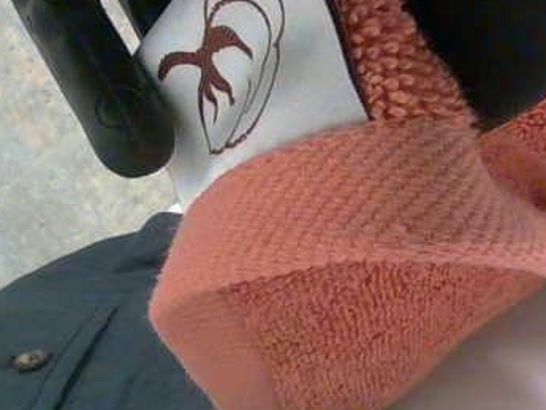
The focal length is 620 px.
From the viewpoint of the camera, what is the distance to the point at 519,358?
220 millimetres

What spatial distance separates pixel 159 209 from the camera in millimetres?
672

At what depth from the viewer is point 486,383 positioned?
0.721 feet

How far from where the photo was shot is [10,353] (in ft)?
0.986

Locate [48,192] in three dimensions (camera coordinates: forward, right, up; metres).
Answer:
(0.639, -0.227, 0.014)

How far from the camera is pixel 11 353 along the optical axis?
0.301 metres

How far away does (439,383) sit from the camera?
0.761 feet

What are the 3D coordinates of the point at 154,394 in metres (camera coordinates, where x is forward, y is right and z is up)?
(0.274, -0.050, -0.081)

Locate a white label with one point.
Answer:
(241,60)

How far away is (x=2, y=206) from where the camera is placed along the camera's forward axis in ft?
2.074

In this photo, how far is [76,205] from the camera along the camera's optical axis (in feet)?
2.132
